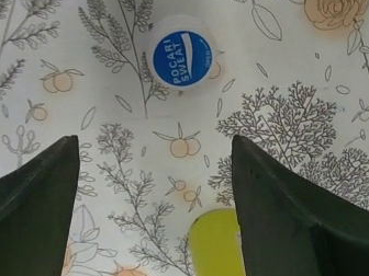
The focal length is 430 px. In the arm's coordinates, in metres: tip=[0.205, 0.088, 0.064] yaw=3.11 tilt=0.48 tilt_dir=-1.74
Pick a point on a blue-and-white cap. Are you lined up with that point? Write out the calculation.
Blue-and-white cap: pixel (181, 56)
Where the gripper would land: (146, 82)
Gap right in the image ≈ 0.014 m
Gap up in the image ≈ 0.017 m
Image right, in the arm's axes = (cos(yaw), sin(yaw)) = (cos(3.11), sin(3.11)) = (-1.000, 0.032)
Image up, in the arm's axes = (-sin(yaw), cos(yaw)) = (-0.032, -1.000)
Move = gap right * image right + gap up * image up = 0.014 * (-1.000, 0.032) + 0.017 * (-0.032, -1.000) = (-0.015, -0.017) m
Goal = tip + move = (0.205, 0.088) + (-0.015, -0.017) = (0.190, 0.071) m
Distance to move = sqrt((-0.015)^2 + (-0.017)^2) = 0.023 m
Lined up (within 0.02 m)? 0.023 >= 0.02, so no
